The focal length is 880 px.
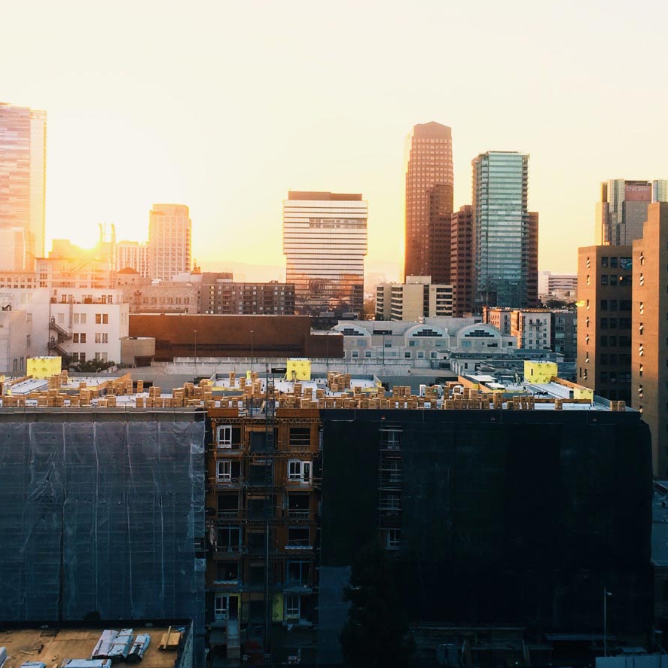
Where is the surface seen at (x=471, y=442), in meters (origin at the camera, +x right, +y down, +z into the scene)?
(6.29, 4.93, 40.32)

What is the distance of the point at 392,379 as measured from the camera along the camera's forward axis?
69.0 m

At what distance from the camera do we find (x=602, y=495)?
40.2 metres

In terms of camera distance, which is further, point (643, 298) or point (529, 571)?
point (643, 298)

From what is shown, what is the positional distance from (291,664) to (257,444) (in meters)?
9.75

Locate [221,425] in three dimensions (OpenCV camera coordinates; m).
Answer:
(-5.13, 4.20, 40.98)

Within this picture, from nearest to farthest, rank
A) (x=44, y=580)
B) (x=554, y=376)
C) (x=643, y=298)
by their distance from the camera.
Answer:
1. (x=44, y=580)
2. (x=554, y=376)
3. (x=643, y=298)

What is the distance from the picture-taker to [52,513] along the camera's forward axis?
3919 centimetres

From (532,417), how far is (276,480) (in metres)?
12.1

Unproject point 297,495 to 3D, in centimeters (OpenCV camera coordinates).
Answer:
(-164, 742, 4105)

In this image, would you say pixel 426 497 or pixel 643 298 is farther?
pixel 643 298

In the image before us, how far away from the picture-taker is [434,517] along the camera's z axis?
40144mm

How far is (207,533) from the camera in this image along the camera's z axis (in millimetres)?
40522

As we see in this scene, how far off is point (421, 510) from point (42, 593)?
16812 mm

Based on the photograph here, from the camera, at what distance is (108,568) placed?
39260 millimetres

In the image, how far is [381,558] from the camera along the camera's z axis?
113ft

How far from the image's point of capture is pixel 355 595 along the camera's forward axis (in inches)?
1359

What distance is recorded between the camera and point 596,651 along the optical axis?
131ft

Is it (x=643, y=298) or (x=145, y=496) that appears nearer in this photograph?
(x=145, y=496)

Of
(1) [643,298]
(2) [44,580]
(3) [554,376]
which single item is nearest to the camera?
(2) [44,580]

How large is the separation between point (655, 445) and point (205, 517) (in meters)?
40.9

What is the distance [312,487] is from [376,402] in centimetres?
484

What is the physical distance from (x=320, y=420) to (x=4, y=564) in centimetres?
1489
